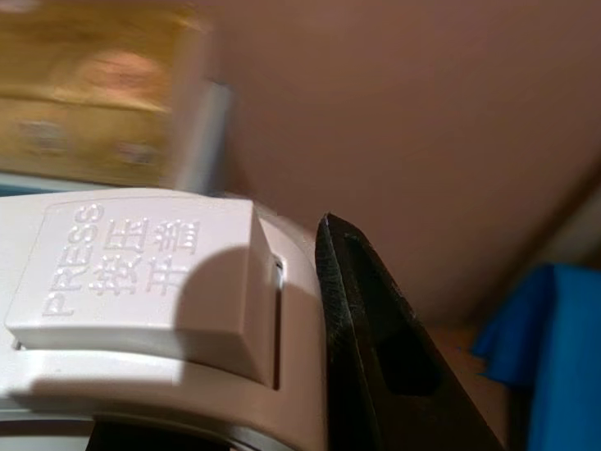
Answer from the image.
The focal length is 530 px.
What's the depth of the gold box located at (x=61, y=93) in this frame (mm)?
250 millimeters

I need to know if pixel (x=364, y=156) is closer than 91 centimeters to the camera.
yes

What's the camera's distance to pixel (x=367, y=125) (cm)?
47.1 centimeters

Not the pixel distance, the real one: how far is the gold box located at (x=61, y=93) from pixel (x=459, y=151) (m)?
0.370 meters

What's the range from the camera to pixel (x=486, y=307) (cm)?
77.3 centimeters

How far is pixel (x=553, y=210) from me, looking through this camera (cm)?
60.0 centimeters

